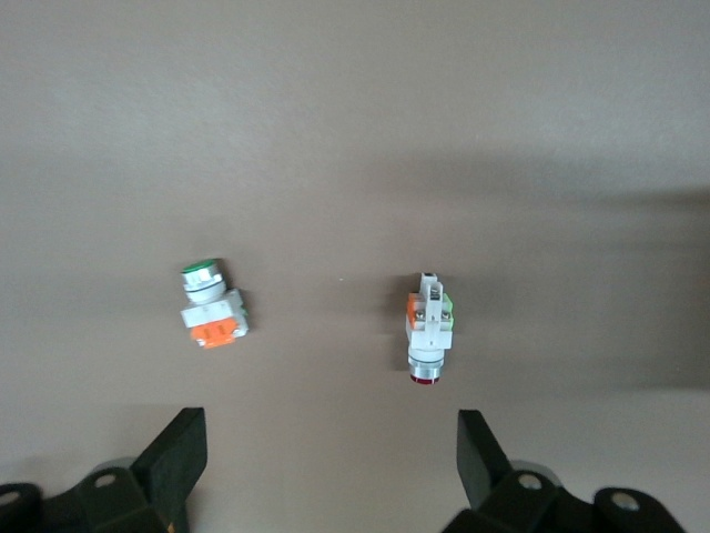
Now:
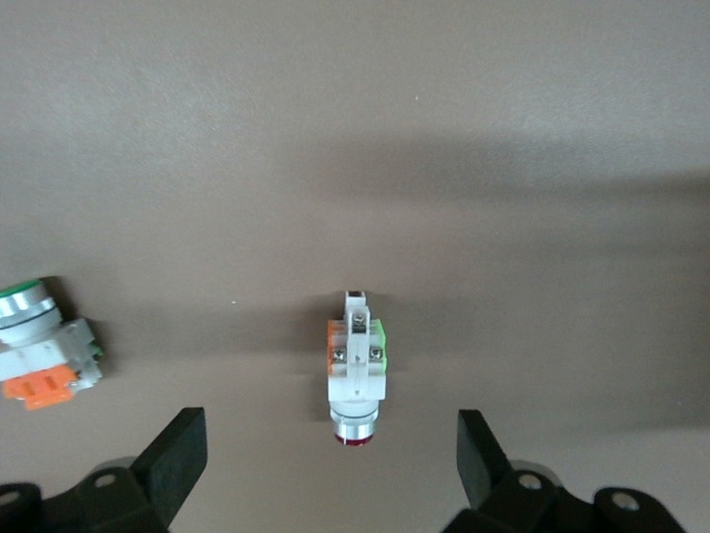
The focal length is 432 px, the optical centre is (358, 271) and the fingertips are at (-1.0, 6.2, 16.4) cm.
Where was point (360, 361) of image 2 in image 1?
[435, 319]
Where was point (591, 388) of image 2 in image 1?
[606, 353]
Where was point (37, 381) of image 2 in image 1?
[213, 328]
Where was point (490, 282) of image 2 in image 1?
[527, 268]
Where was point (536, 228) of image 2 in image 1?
[562, 228]
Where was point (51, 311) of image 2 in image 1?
[221, 282]
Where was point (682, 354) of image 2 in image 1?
[679, 329]
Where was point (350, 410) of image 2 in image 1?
[424, 356]
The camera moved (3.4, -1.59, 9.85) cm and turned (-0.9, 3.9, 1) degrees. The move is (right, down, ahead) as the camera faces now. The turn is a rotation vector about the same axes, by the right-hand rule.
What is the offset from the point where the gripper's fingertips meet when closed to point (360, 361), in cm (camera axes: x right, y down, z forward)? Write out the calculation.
Match in image 1: (435, 319)
Lens distortion: small
With the camera's turn undone = (435, 319) rotated by (0.9, -3.9, -1) degrees = (406, 311)
Parallax in y = 311 − 361 = -50 px
Pixels from centre = 311 − 271 = 40 px
Depth = (focal length × move down − pixels from centre × move ahead) ÷ parallax = (432 × (-1.59) − 40 × 9.85) ÷ (-50) = (-686.88 − 394) ÷ (-50) = -1080.88 ÷ (-50) = 21.6 cm
Right of the camera = (x − centre x) × depth ÷ focal length = (360 − 358) × 21.6 ÷ 432 = 0.1 cm
Down from the camera = (y − centre y) × depth ÷ focal length = (361 − 271) × 21.6 ÷ 432 = 4.5 cm
Offset = (right, down, depth) − fingertips = (0.1, 4.5, 21.6) − (-1.0, 6.2, 16.4) = (1.1, -1.7, 5.2) cm
If I closed now, would that point be between the fingertips? no
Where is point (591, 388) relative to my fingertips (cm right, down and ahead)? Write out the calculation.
Match in image 1: (606, 353)
Lens distortion: small
With the camera's turn undone = (606, 353) rotated by (0.9, -3.9, -1) degrees = (569, 339)
Parallax in y = 339 − 388 = -49 px
Pixels from centre = 339 − 271 = 68 px
Depth = (focal length × move down − pixels from centre × move ahead) ÷ parallax = (432 × (-1.59) − 68 × 9.85) ÷ (-49) = (-686.88 − 669.8) ÷ (-49) = -1356.68 ÷ (-49) = 27.7 cm
Right of the camera ≈ 15.1 cm
Down from the camera ≈ 7.6 cm
Offset = (right, down, depth) − fingertips = (15.1, 7.6, 27.7) − (-1.0, 6.2, 16.4) = (16.1, 1.4, 11.3) cm
If I closed now, would that point be between the fingertips? no
